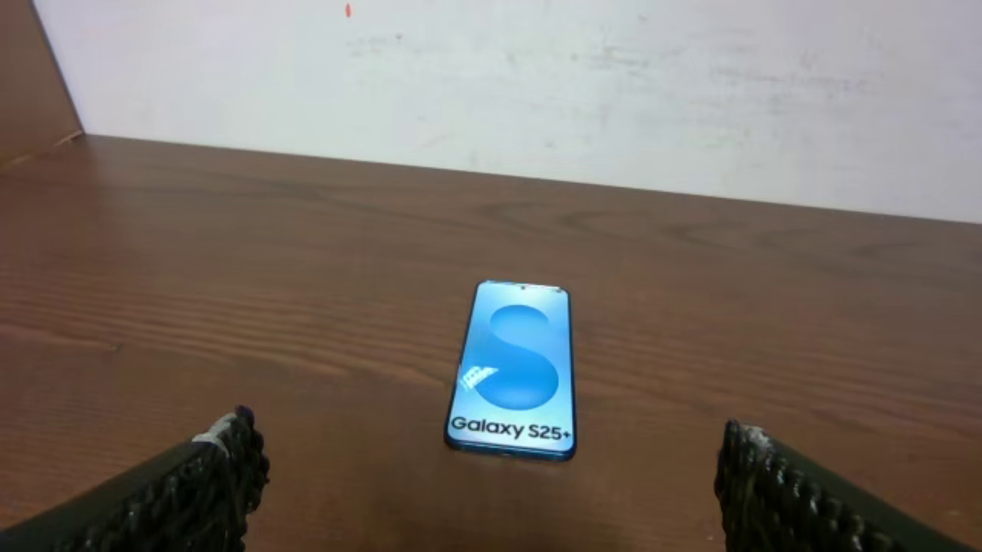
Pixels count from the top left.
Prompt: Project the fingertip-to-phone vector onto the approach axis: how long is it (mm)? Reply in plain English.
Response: Still 170 millimetres.

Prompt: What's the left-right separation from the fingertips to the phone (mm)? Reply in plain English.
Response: From here, 11 millimetres right.

